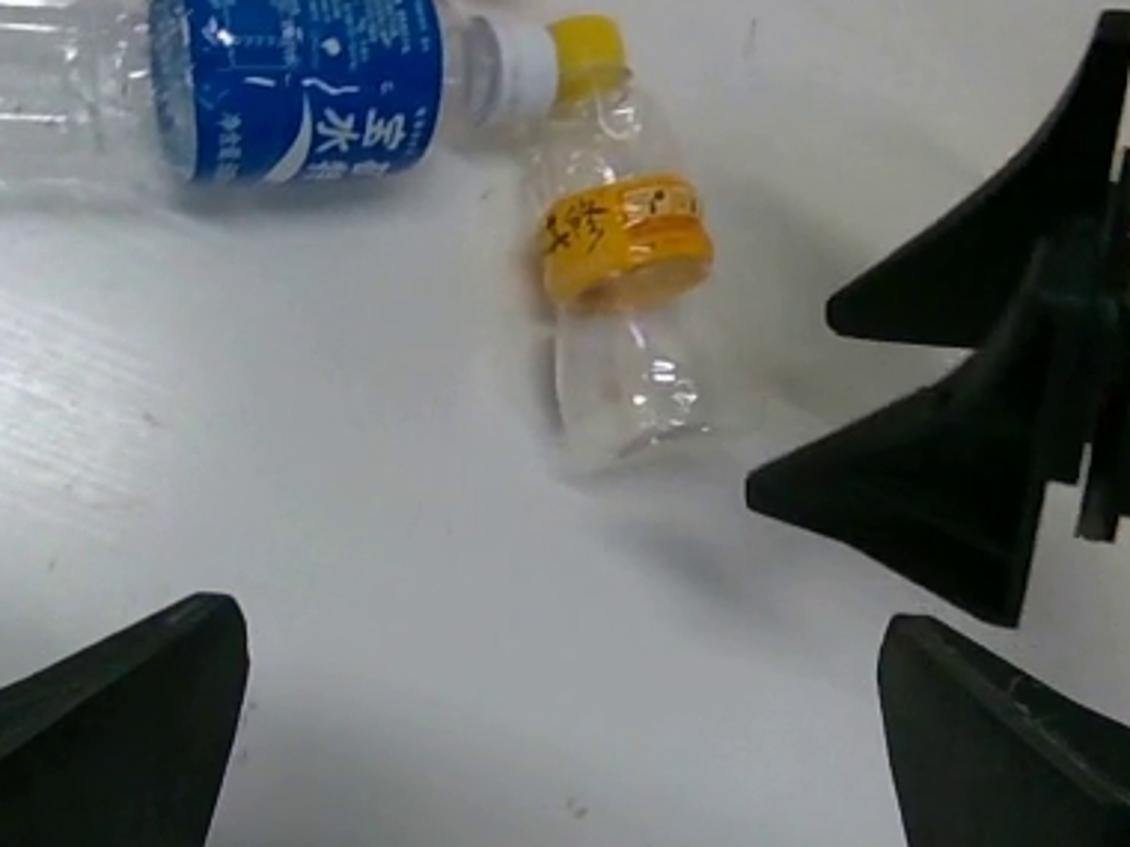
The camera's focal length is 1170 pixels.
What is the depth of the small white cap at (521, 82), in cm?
34.8
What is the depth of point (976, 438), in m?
0.27
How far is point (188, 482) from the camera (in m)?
0.35
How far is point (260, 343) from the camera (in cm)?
35.9
